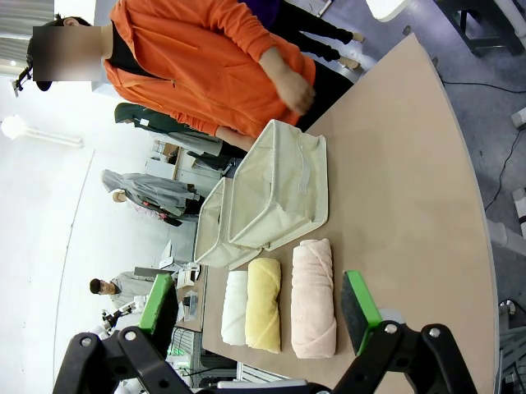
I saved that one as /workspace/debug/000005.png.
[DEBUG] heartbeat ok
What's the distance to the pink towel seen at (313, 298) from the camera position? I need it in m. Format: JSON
{"result_m": 0.485}
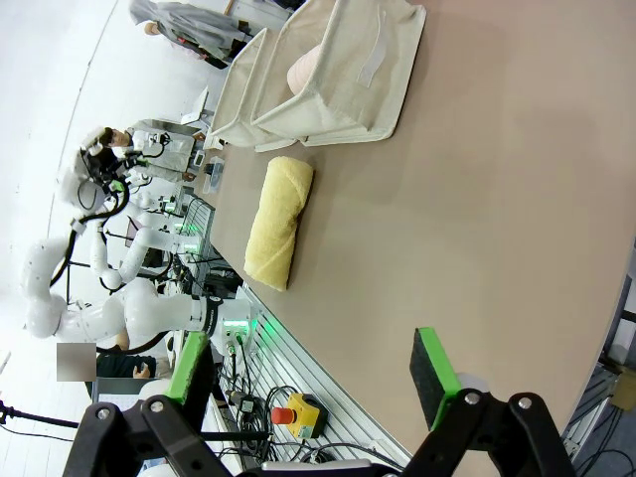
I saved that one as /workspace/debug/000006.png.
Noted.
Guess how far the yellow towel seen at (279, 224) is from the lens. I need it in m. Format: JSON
{"result_m": 0.585}
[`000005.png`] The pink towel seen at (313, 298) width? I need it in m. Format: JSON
{"result_m": 0.075}
